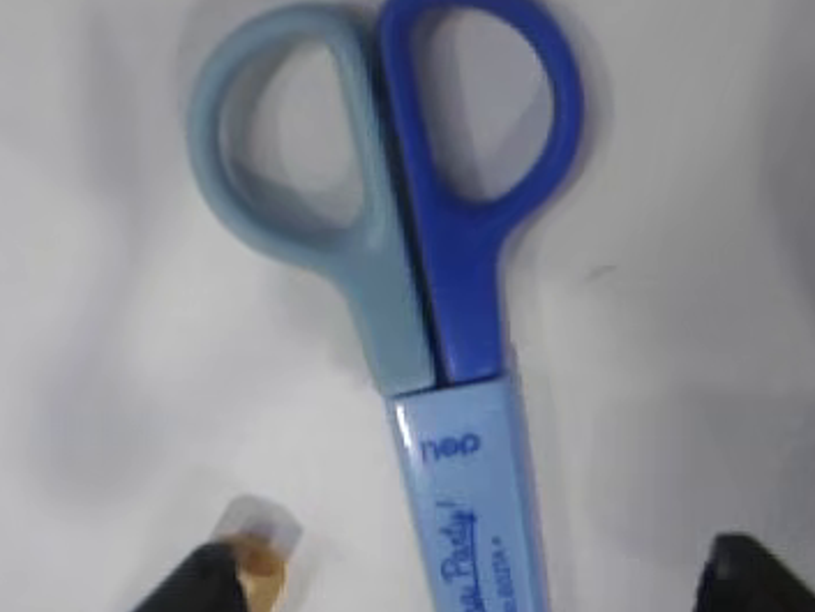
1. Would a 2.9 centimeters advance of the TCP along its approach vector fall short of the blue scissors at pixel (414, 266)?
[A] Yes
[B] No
A
